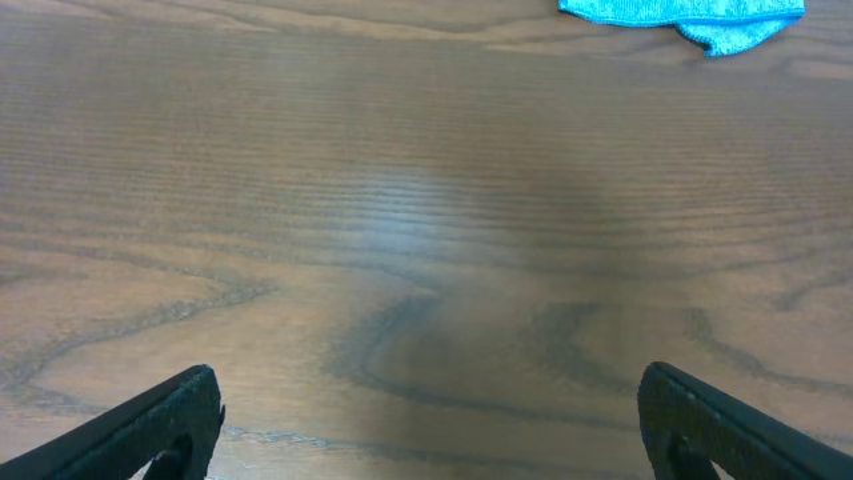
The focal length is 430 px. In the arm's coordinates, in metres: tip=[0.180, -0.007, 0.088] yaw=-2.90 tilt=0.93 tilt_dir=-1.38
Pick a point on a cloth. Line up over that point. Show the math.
Cloth: at (729, 26)
Spot straight below the gripper: (405, 433)
Gap right in the image ≈ 0.229 m
Gap up in the image ≈ 0.272 m
Image right, in the arm's axes = (cos(yaw), sin(yaw)) = (cos(-2.90), sin(-2.90)) = (-0.971, -0.239)
Image up, in the arm's axes = (-sin(yaw), cos(yaw)) = (0.239, -0.971)
Move = gap right × image right + gap up × image up = 0.229 × (-0.971, -0.239) + 0.272 × (0.239, -0.971) = (-0.157, -0.319) m
Target = tip + move = (0.180, -0.007) + (-0.157, -0.319) = (0.023, -0.326) m
Distance to move = √((-0.157)² + (-0.319)²) = 0.356 m
Lined up already (within 0.02 m)? 0.356 ≥ 0.02, so no
